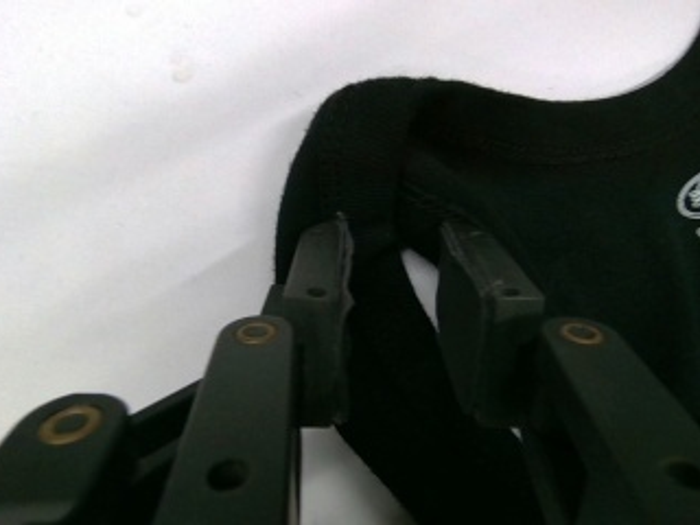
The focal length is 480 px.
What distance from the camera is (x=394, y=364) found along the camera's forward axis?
0.095 m

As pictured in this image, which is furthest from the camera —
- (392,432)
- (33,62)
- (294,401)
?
(33,62)

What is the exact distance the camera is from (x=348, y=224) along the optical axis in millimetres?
100

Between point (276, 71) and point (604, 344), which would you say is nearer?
point (604, 344)

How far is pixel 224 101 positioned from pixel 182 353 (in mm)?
61

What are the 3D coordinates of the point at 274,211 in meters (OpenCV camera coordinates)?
(-0.017, -0.012, 0.110)

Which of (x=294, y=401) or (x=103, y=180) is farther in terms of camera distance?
(x=103, y=180)

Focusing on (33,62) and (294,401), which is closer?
(294,401)

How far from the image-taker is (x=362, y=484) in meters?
0.095

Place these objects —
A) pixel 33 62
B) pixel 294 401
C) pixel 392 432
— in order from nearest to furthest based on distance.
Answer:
pixel 294 401, pixel 392 432, pixel 33 62

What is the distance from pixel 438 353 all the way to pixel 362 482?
1.18 inches

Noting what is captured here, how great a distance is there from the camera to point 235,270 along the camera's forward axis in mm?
111

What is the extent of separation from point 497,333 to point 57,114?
0.368 ft

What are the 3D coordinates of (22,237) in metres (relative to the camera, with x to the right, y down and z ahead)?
(-0.075, -0.006, 0.110)

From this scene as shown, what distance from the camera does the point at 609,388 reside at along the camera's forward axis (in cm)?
6.0

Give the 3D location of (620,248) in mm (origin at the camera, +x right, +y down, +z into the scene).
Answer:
(63, -3, 108)

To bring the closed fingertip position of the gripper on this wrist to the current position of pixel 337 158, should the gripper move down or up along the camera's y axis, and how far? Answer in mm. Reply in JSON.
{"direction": "up", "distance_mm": 24}

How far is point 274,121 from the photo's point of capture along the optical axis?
11.7cm

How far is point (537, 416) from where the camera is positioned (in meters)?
0.072

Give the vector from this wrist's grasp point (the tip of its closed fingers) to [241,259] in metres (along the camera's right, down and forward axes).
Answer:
(-0.038, -0.003, 0.000)

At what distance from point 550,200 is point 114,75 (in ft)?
0.357

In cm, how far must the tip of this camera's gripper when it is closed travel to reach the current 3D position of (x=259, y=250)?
3.4

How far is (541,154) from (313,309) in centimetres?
6.9

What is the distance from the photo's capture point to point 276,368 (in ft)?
0.211

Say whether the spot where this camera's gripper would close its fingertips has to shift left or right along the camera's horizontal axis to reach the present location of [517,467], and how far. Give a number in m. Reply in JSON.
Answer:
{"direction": "right", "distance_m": 0.021}

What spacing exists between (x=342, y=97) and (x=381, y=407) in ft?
0.211

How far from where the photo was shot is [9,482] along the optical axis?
2.03 inches
